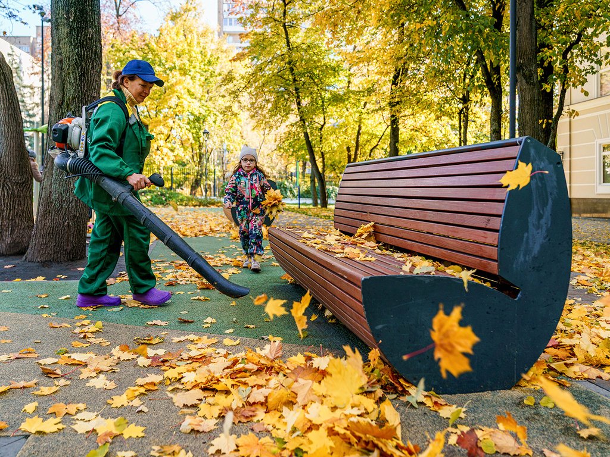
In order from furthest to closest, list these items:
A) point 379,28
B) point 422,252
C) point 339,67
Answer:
point 339,67 > point 379,28 > point 422,252

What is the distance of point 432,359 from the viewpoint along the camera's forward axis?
2.28 metres

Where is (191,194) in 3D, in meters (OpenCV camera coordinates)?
(-7.25, -2.15, 30.80)

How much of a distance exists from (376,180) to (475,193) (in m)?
1.80

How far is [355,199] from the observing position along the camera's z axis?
15.7 feet

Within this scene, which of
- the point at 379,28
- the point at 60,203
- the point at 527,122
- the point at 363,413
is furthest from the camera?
the point at 379,28

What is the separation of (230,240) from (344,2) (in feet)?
23.0

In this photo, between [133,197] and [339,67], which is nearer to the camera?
[133,197]

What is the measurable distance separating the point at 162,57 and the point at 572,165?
1960cm

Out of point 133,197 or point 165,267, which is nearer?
point 133,197

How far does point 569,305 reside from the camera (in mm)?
4219

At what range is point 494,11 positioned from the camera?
10602 millimetres

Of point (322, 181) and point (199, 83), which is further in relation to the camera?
point (199, 83)

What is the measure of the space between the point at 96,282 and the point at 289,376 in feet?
8.00

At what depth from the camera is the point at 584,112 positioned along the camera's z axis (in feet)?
62.4

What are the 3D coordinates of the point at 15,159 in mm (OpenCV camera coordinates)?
(-4166, -991, 6945)

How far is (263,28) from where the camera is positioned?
683 inches

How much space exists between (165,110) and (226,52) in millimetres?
12620

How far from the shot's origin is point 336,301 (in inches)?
106

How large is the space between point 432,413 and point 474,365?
0.32 m

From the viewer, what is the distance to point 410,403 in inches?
90.7

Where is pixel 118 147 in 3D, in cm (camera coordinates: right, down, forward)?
(-153, -66, 396)

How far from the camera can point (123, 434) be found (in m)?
2.06
